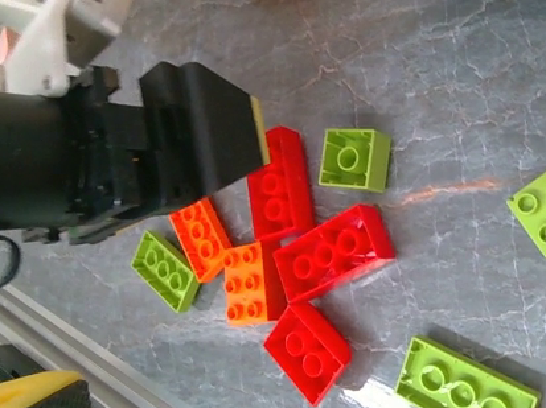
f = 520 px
Input: If this photo were cut into a left photo and a right photo, which one, right or left, would the oblong green lego at x=160, y=264 mostly be missing from?
Output: Right.
Input: After mirroring the image top-to-bottom, which would appear higher, the oblong green lego at x=160, y=264 or the red lego at x=307, y=347?
Output: The red lego.
Input: Suppose the lens is sharp at the distance of the green brick at x=468, y=396. Is the oblong green lego at x=160, y=264 blurry from being in front of the focus or behind the focus?
Output: Behind the focus.
Input: In a 1x2 grid whose cells are indexed by decreasing x, which cell contains the oblong green lego at x=160, y=264, column 1 or column 0?
Output: Column 1.
Input: If a radar at the camera scanned the scene, which of the green brick at x=468, y=396 or the oblong green lego at x=160, y=264 would give the shorter echo delay?
Output: The green brick.
Input: Starting at the red lego at x=307, y=347 in the picture, which direction, right or left, leads horizontally to the green brick at x=468, y=396?
Output: Right.
